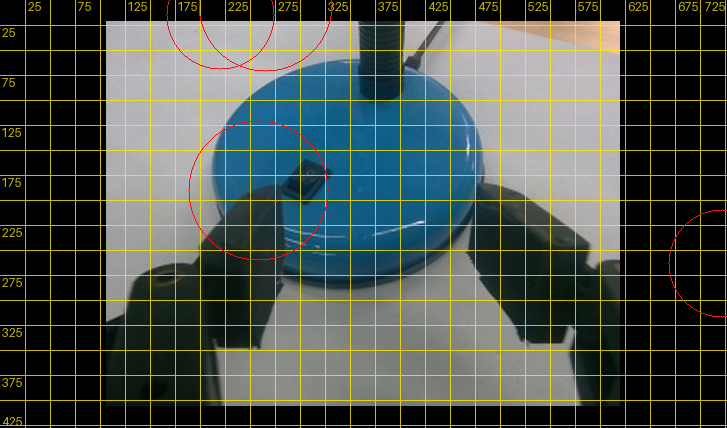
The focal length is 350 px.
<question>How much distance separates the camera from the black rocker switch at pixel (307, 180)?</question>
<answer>That's 6.2 in.</answer>
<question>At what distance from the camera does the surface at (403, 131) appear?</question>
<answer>Its depth is about 6.9 in.</answer>
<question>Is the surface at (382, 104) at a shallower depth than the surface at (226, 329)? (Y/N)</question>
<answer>N</answer>
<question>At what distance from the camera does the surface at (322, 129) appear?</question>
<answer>That's 6.9 in.</answer>
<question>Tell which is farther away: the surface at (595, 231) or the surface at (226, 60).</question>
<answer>The surface at (226, 60) is the farther one.</answer>
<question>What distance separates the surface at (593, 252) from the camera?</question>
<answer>The camera is 6.5 in from the surface at (593, 252).</answer>
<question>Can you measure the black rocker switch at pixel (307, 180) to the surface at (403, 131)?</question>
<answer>The distance is about 2.2 in.</answer>
